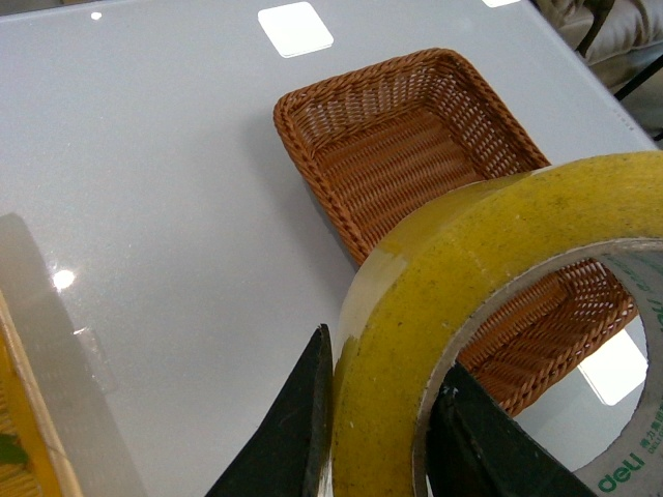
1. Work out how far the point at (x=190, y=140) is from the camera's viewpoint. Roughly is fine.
44 cm
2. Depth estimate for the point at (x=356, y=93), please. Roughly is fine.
43 cm
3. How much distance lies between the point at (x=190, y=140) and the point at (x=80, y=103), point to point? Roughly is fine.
12 cm
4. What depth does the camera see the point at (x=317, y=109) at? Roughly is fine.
42 cm
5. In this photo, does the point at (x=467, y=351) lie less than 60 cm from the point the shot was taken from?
Yes
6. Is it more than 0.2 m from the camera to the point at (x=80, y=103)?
Yes
